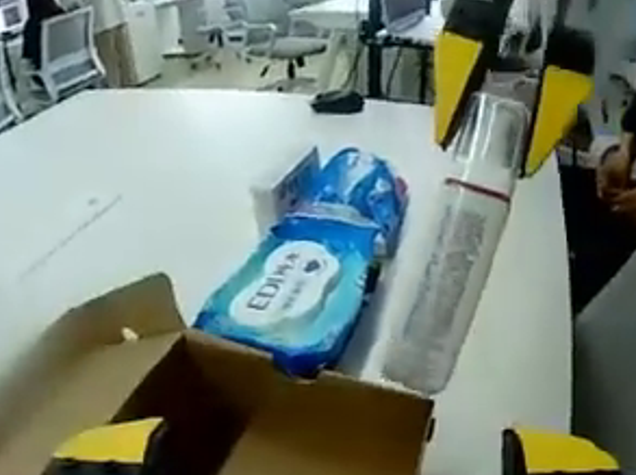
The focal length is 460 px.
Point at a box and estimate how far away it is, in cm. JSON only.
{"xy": [304, 467], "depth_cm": 27.2}
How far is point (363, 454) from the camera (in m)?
0.268
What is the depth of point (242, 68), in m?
3.812
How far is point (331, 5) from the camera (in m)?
2.272
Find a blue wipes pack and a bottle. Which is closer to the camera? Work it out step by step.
Blue wipes pack: at (289, 304), depth ≈ 34.9 cm
Bottle: at (487, 146), depth ≈ 16.9 cm
Depths: 16.9 < 34.9
Closer: bottle
